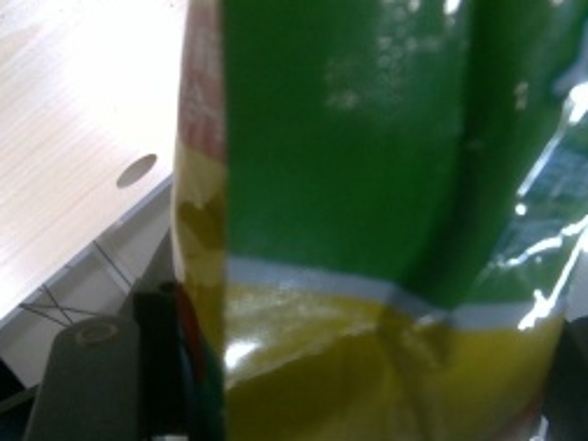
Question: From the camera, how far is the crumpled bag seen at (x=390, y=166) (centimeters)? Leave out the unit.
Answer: 6.1

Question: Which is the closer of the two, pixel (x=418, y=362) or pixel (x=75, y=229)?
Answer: pixel (x=418, y=362)

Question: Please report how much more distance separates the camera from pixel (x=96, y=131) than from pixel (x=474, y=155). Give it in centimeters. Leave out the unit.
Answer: 21.2

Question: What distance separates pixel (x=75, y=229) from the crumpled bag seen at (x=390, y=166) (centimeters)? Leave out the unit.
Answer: 32.7

